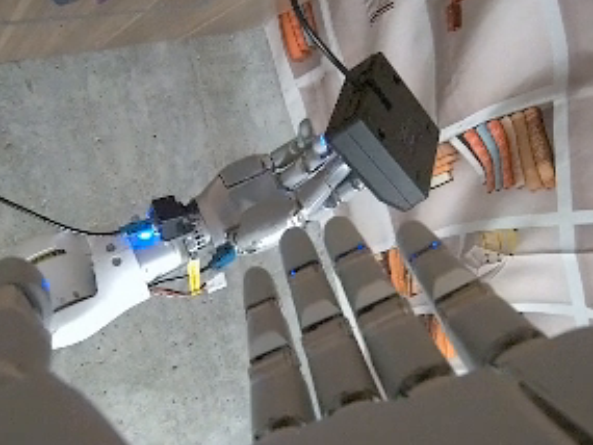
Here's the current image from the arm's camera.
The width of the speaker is 10.8 centimetres.
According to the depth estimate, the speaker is 35.4 centimetres from the camera.
